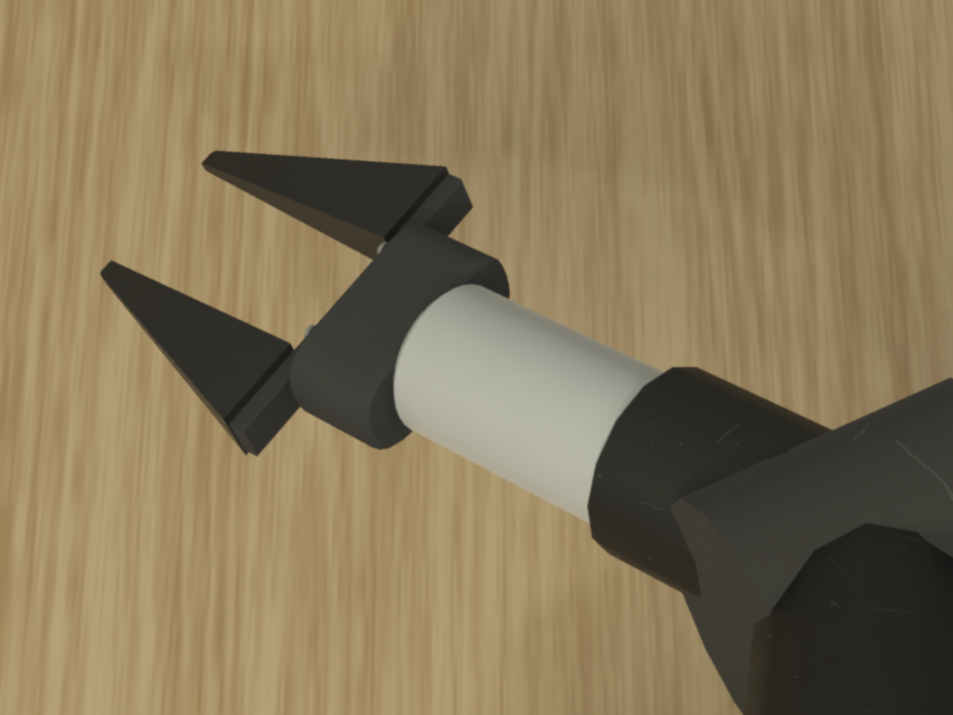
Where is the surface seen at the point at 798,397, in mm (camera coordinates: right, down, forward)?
(118, 15, 860)

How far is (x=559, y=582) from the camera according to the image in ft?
2.715

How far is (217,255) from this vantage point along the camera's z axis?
88.3 cm

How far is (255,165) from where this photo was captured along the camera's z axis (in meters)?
0.740

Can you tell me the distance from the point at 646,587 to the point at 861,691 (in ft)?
1.060

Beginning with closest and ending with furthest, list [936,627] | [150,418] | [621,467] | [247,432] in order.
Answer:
[936,627], [621,467], [247,432], [150,418]

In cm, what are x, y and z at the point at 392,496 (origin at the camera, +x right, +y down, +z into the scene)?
(-3.0, 5.0, 84.1)

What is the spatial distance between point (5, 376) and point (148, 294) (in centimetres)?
16.1

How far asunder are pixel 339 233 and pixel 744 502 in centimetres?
19.6

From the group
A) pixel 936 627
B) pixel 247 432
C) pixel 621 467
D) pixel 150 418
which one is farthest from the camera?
pixel 150 418

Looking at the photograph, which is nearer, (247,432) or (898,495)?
(898,495)

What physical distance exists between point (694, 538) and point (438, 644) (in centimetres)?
24.4

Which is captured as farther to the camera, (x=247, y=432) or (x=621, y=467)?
(x=247, y=432)

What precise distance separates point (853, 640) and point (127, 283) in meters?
0.292

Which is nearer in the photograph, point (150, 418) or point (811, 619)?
point (811, 619)

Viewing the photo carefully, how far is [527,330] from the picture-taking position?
647mm

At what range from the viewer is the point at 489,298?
66.2 cm

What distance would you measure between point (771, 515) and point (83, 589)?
334mm

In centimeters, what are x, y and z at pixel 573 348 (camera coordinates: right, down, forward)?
(2.6, -0.2, 63.9)

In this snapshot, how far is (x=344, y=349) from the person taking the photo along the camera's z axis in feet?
2.193

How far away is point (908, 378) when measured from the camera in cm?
86.4

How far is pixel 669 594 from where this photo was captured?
0.826m

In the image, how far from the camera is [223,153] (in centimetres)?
74.9
